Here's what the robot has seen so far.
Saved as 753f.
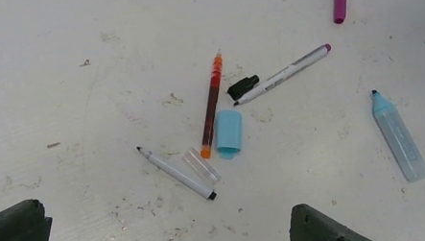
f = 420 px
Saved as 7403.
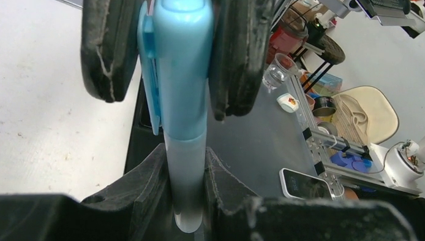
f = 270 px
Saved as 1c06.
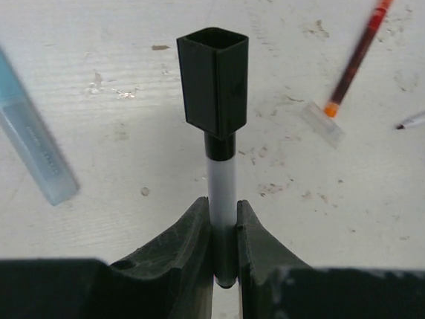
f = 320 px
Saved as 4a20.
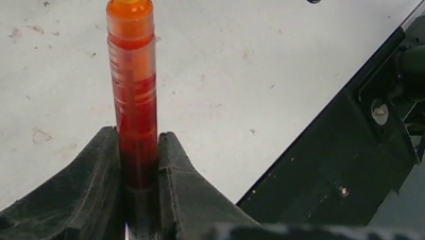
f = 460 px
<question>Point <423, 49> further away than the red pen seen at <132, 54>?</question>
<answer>Yes.</answer>
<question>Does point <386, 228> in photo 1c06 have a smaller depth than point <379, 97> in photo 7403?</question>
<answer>Yes.</answer>
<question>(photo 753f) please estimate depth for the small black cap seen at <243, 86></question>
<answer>431 millimetres.</answer>
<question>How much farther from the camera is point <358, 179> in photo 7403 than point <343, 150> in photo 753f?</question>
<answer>346 millimetres.</answer>
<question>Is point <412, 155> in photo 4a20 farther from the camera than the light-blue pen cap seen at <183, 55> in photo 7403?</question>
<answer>Yes.</answer>
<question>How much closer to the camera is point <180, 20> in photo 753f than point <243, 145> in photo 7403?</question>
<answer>200 millimetres.</answer>
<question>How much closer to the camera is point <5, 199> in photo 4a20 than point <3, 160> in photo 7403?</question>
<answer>85 millimetres.</answer>
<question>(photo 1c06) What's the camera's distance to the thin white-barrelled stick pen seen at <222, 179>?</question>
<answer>95 millimetres.</answer>
